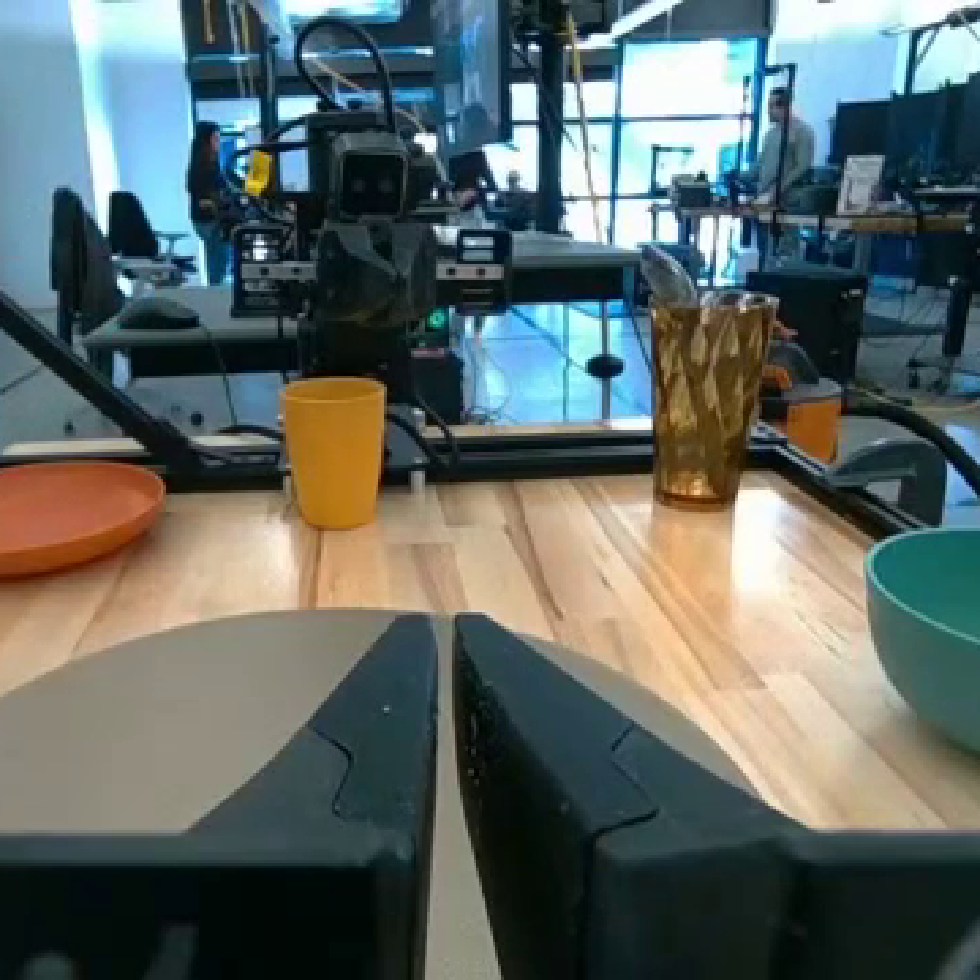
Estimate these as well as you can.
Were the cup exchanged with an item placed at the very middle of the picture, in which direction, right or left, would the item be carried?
left

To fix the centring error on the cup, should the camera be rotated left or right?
left

